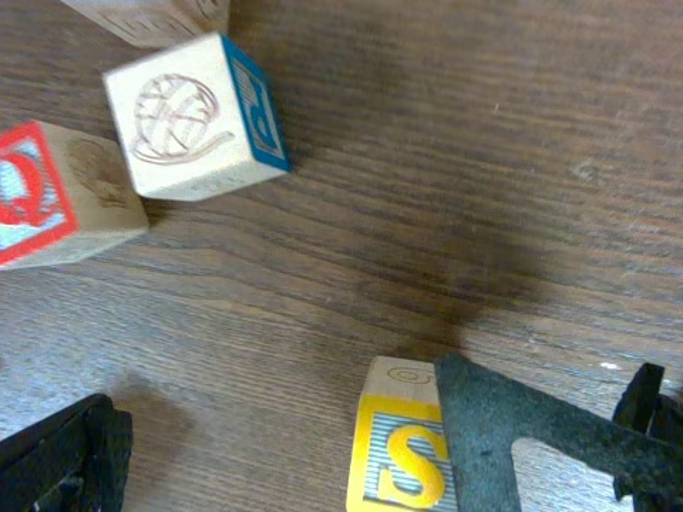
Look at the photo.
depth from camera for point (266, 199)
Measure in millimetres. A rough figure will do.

139 millimetres

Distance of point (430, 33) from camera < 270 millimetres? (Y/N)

Y

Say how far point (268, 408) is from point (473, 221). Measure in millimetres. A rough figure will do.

84 millimetres

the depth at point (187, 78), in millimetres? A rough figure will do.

106 millimetres

